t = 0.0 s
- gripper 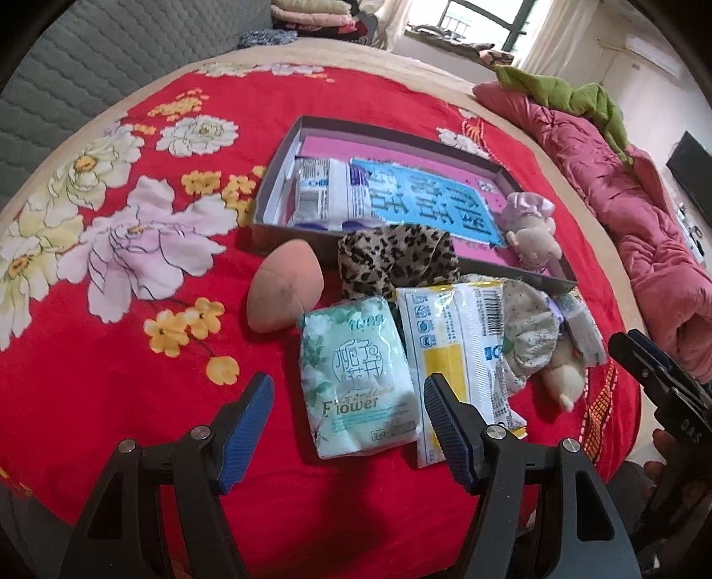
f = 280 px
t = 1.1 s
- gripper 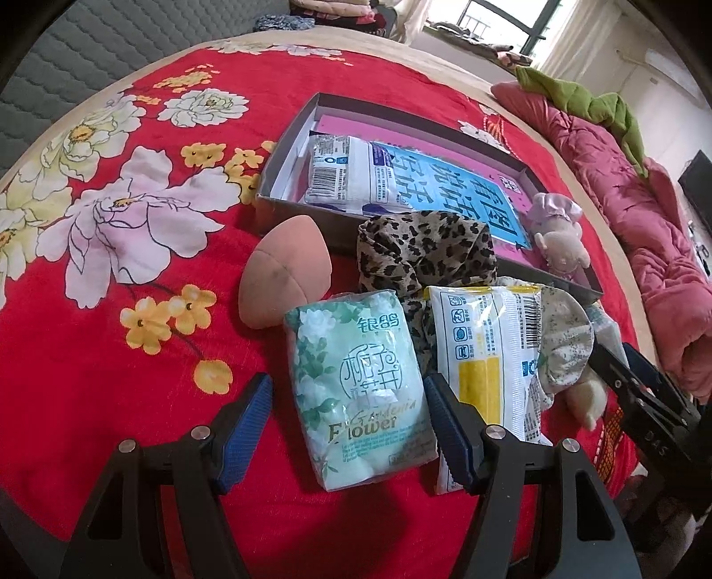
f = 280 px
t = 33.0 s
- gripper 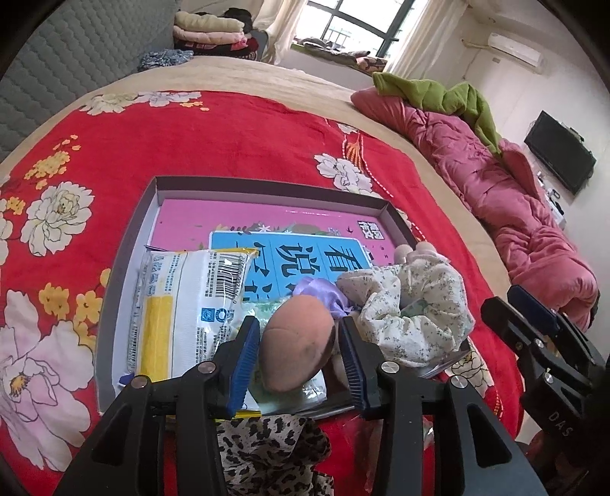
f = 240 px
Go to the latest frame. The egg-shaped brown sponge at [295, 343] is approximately 3 centimetres in width.
